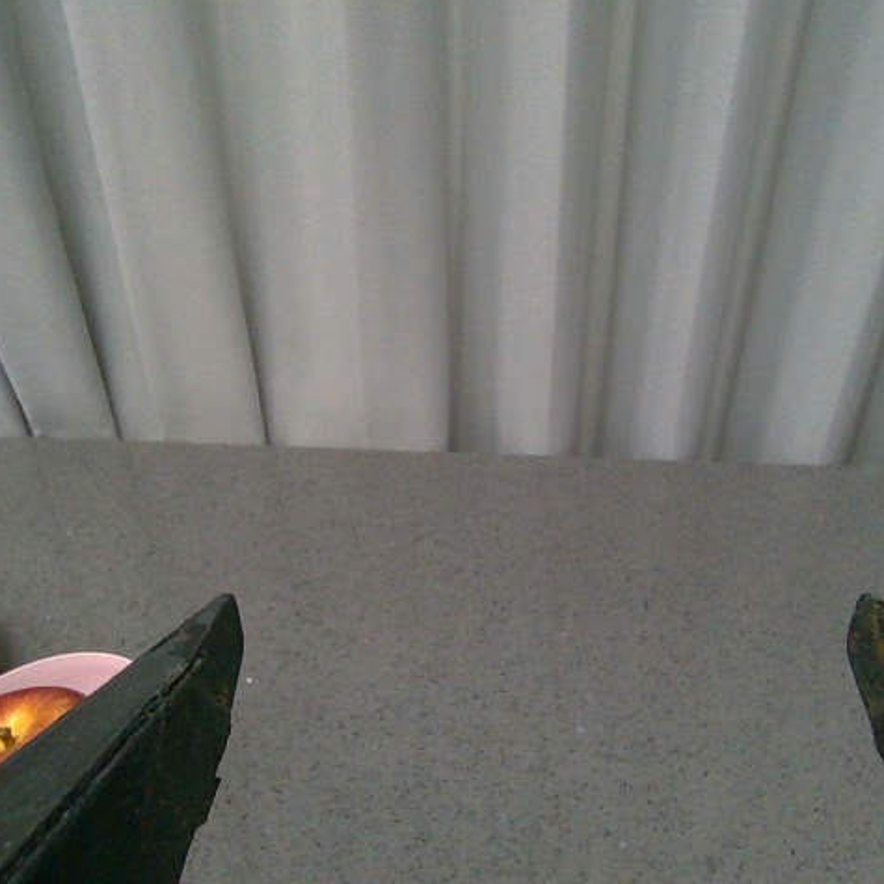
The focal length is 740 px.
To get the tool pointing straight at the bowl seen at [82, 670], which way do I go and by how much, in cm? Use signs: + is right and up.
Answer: -22.5, -24.5
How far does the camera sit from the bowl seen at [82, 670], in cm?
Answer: 41.1
